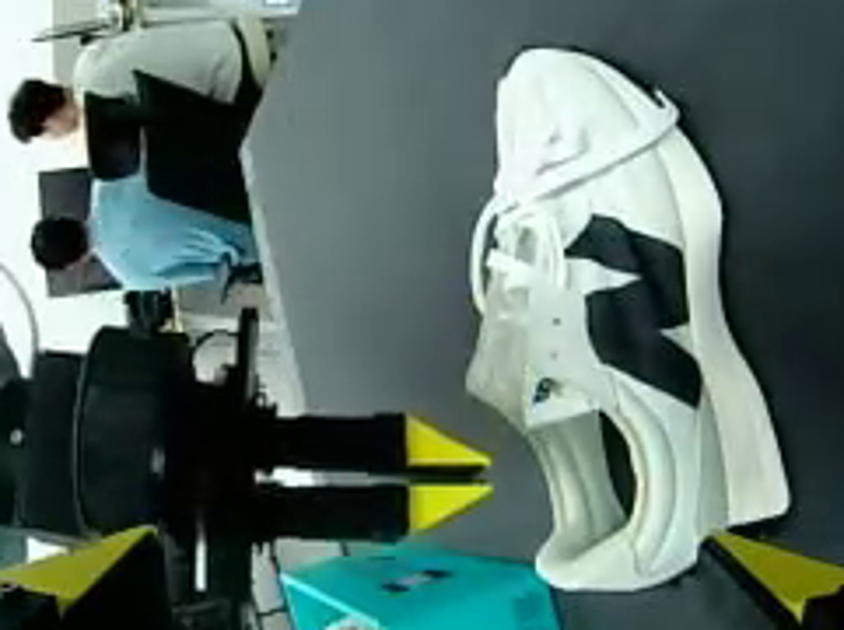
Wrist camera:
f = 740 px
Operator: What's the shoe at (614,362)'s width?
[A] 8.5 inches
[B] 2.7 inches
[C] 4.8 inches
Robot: C
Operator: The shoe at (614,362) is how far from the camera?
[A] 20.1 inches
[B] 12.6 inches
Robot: B
